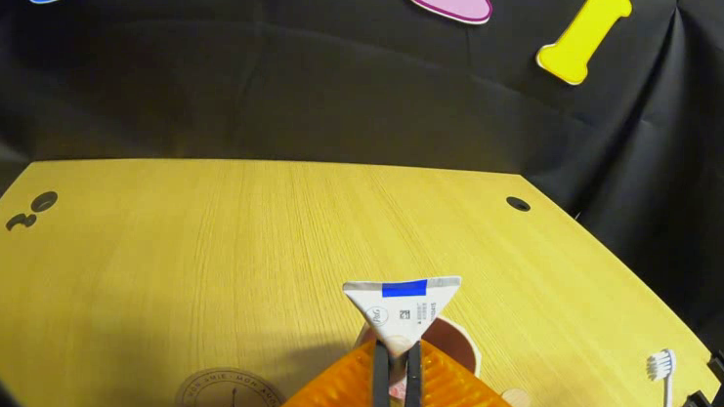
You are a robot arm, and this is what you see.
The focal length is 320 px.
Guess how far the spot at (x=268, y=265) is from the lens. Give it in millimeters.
Somewhere near 310mm.
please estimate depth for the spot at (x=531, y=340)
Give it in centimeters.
Approximately 27.1cm.
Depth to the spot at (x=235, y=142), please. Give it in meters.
The spot at (x=235, y=142) sits about 0.440m away.
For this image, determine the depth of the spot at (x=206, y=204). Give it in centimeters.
Approximately 37.2cm.
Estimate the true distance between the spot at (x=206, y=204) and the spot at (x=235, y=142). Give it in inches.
About 4.9in apart.
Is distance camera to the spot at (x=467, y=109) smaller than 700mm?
yes
